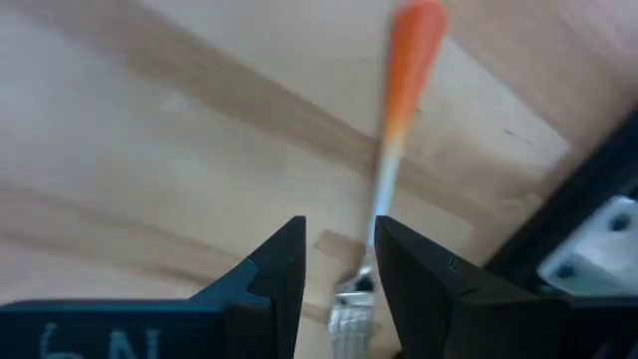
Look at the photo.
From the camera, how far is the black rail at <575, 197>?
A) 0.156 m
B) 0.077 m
A

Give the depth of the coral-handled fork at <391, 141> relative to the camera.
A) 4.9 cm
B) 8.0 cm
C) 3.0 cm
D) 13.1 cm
D

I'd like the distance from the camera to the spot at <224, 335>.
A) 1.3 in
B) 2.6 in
A

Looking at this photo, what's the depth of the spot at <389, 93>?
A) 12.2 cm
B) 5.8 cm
A

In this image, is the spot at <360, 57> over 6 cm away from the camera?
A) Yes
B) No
A

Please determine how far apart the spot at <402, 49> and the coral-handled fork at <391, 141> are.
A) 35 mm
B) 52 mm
A

